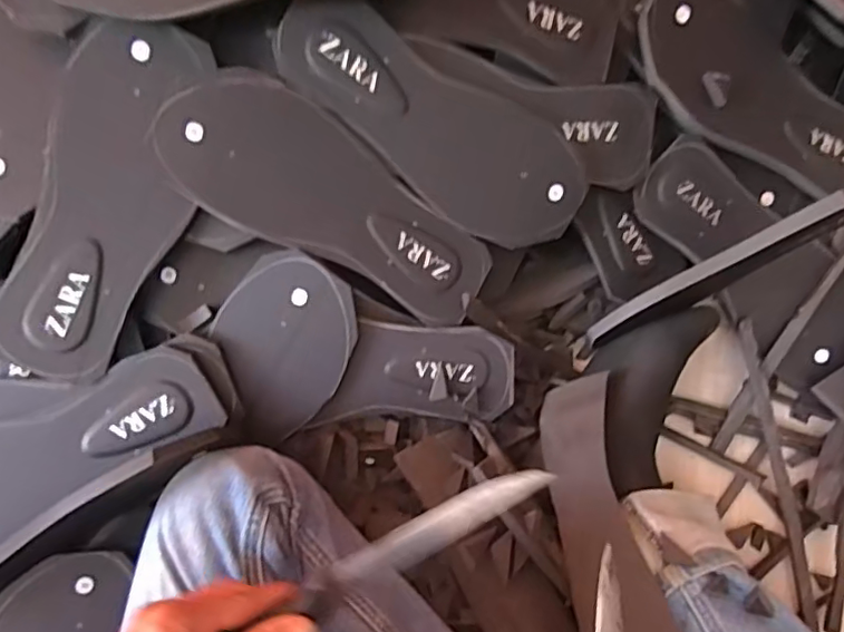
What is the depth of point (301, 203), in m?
0.46
